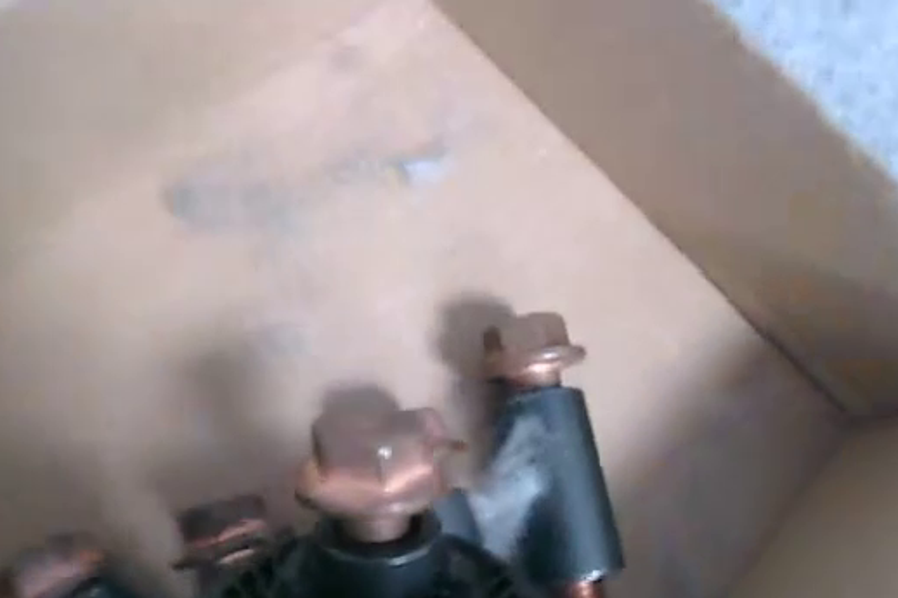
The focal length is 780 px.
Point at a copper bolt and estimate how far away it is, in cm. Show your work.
Pixel: (529, 349)
Edge pixels: (484, 350), (583, 350)
Apparent size = 583 - 484 = 99 px
Actual size ~ 2.0 cm
Depth = focal length * actual size / apparent size = 780 * 2.0 / 99 = 15.8 cm
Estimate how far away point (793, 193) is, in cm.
14.9
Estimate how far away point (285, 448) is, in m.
0.157
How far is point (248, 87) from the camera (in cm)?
16.6
